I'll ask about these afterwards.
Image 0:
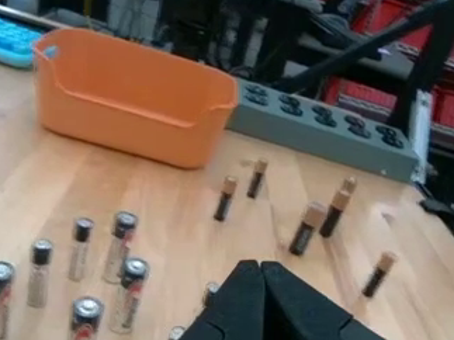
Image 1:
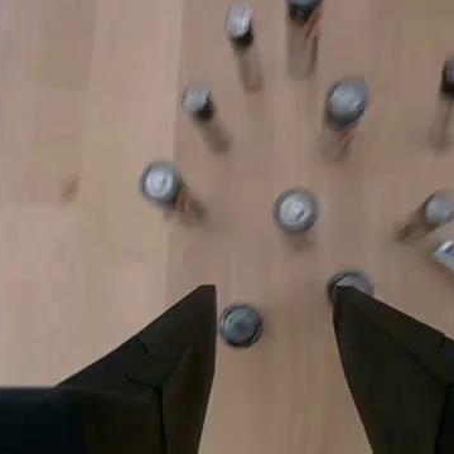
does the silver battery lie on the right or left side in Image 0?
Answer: left
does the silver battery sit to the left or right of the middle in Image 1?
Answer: right
